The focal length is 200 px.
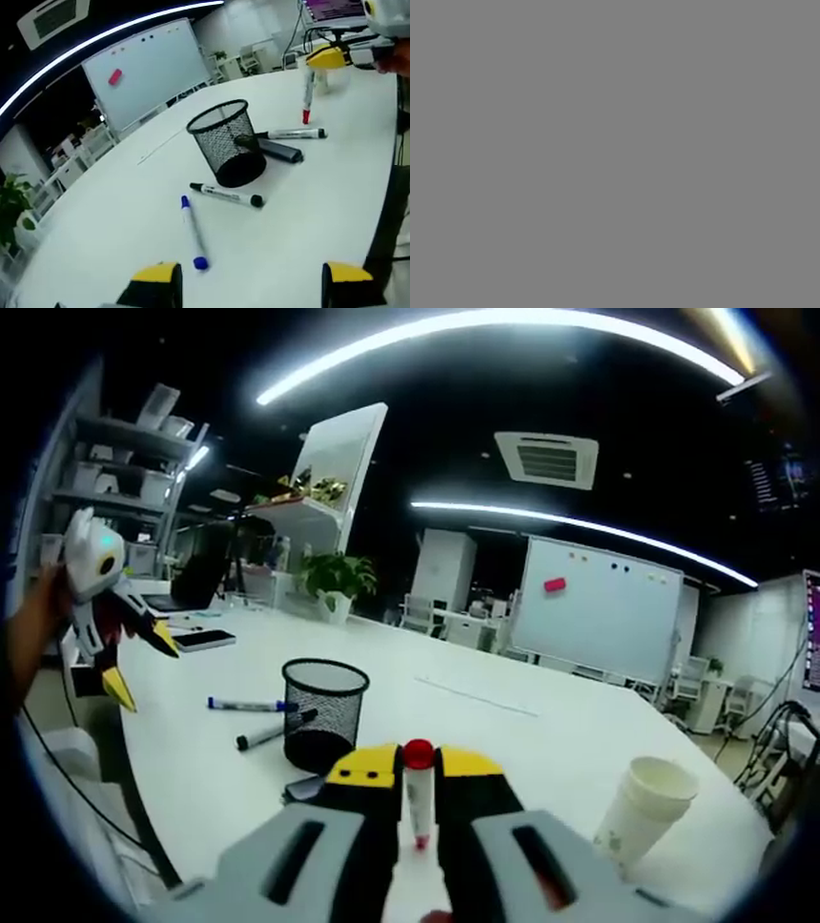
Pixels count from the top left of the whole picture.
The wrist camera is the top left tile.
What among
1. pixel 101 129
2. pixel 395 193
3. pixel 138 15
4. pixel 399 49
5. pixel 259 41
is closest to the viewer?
pixel 399 49

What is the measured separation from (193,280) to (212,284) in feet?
0.075

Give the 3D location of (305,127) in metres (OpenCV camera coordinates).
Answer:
(0.177, -0.050, 0.324)

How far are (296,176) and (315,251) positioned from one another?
0.369ft

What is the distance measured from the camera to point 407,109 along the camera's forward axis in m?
1.245

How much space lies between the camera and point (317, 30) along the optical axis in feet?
2.037

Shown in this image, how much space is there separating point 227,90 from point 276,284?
857 mm

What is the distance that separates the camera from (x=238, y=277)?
16.1cm

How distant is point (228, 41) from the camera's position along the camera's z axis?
5216mm

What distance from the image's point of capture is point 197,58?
1.524 m

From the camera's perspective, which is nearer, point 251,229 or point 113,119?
point 251,229

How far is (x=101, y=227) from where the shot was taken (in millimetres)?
380

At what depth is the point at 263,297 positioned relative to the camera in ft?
0.433

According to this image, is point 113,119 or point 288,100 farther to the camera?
point 113,119

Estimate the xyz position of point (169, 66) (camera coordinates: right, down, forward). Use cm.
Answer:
(-29.9, -66.0, 141.7)

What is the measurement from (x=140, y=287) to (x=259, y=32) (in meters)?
5.477

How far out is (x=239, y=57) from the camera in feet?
14.527
